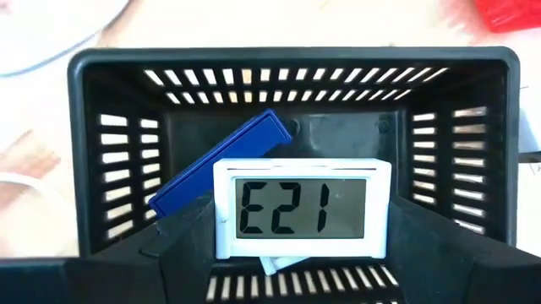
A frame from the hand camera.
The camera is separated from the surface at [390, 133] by 188 millimeters.
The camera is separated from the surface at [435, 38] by 192 millimeters.
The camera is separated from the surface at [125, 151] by 142 millimeters.
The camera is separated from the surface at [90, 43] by 169 millimeters.
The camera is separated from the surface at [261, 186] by 94 millimeters.
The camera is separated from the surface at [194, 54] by 114 millimeters.
